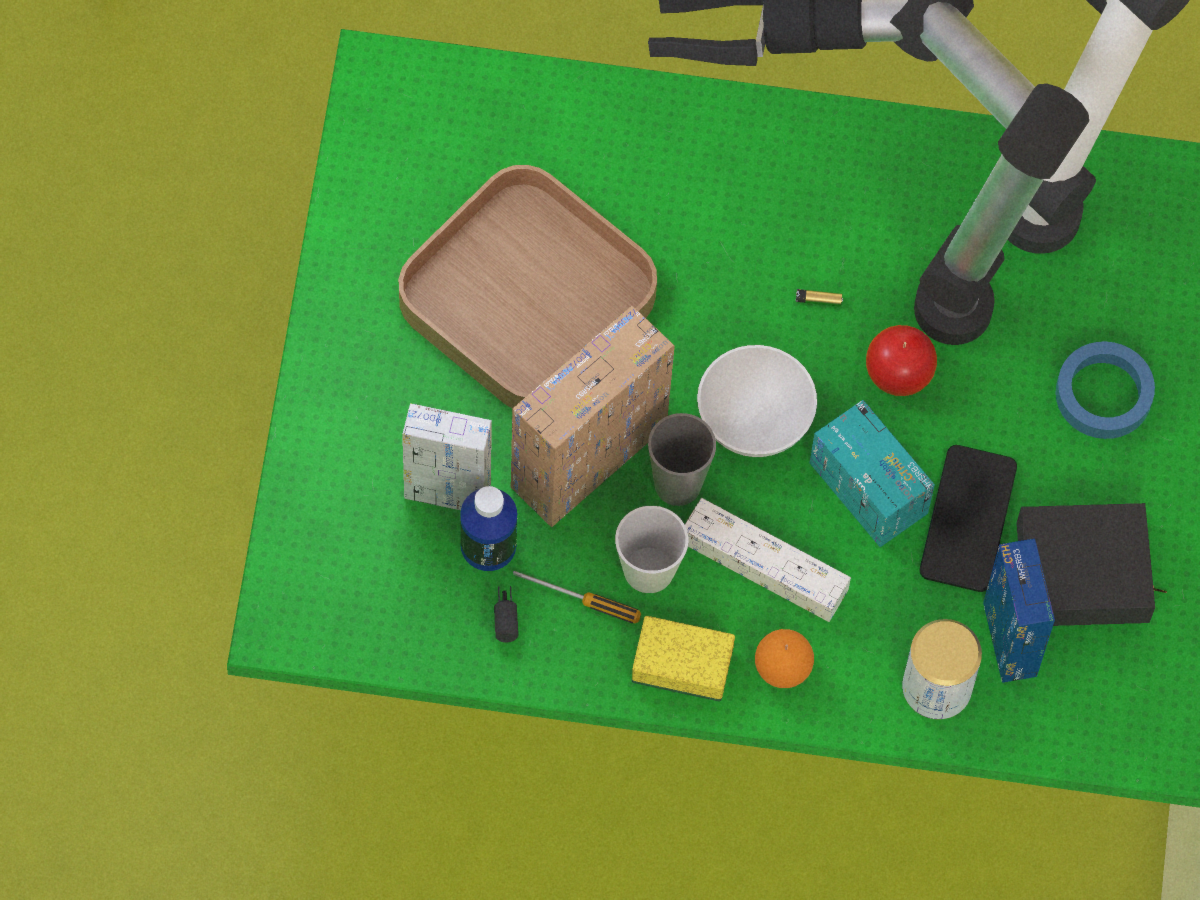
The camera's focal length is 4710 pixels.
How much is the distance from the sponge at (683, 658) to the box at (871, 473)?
0.9 ft
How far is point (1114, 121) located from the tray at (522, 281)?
4.4 ft
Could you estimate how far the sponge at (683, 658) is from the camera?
16.3 ft
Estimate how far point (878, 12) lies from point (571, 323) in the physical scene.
1.6 ft
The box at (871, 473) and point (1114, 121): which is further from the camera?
point (1114, 121)
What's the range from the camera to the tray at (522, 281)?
17.0 ft
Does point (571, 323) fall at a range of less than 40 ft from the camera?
yes
